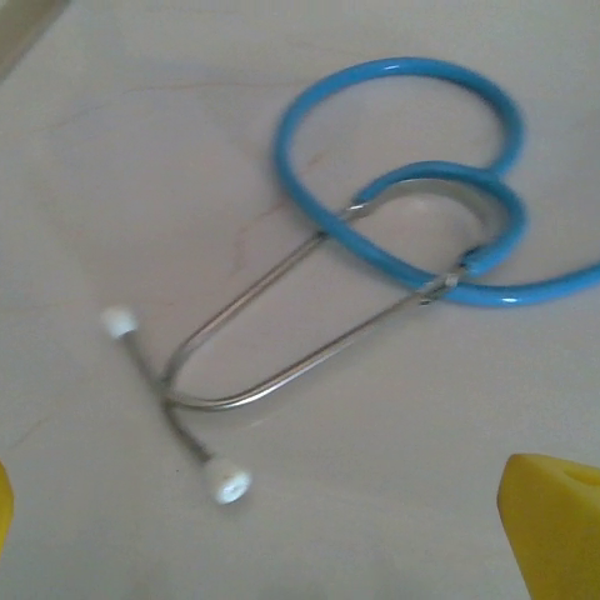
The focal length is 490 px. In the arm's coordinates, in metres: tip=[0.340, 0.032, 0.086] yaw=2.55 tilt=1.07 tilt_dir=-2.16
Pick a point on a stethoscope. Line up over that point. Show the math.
Stethoscope: at (386, 260)
Where the gripper would land: (259, 546)
Offset right in the image ≈ 0.053 m
Offset up in the image ≈ 0.099 m
Image right, in the arm's axes = (cos(yaw), sin(yaw)) = (cos(2.55), sin(2.55)) = (-0.830, 0.558)
Image up, in the arm's axes = (-sin(yaw), cos(yaw)) = (-0.558, -0.830)
Move = offset right * image right + offset up * image up = 0.053 * (-0.830, 0.558) + 0.099 * (-0.558, -0.830) = (-0.099, -0.053) m
Goal = tip + move = (0.340, 0.032) + (-0.099, -0.053) = (0.241, -0.021) m
Length of the move = sqrt((-0.099)^2 + (-0.053)^2) = 0.112 m
Lined up before moving (within 0.02 m)? 0.112 >= 0.02, so no
